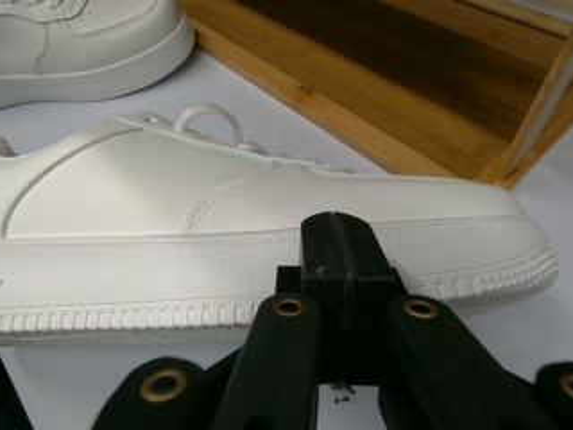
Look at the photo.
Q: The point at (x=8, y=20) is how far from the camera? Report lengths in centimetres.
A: Close to 29.5 cm.
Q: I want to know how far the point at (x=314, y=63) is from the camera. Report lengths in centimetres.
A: Close to 33.4 cm.
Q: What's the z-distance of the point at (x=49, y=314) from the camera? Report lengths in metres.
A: About 0.101 m.
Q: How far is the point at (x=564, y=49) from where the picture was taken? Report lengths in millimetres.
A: The depth is 172 mm.
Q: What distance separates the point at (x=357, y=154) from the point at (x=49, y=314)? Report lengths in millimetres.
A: 218 mm
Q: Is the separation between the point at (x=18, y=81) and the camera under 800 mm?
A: Yes
